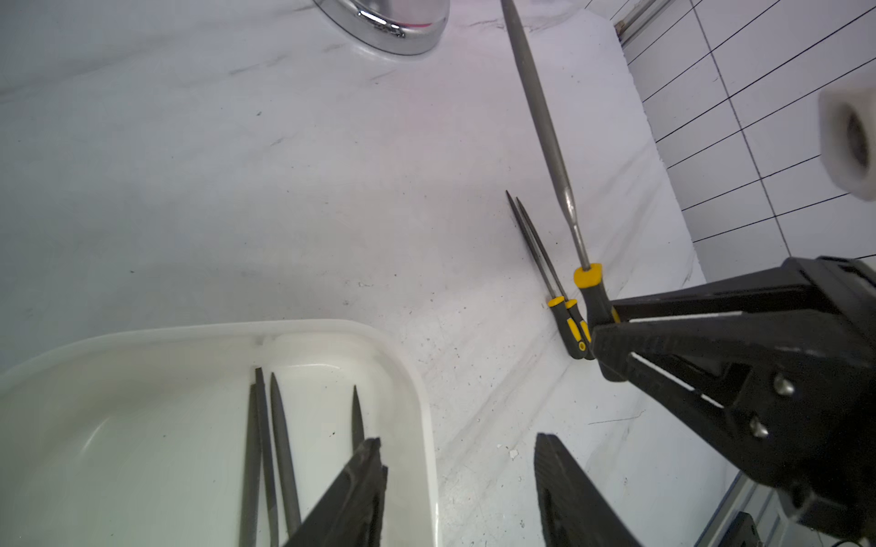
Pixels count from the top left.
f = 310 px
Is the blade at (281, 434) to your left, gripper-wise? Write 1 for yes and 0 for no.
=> 1
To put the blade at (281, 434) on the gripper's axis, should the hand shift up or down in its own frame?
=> Down.
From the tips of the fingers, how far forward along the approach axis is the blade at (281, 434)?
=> Approximately 5.9 centimetres.
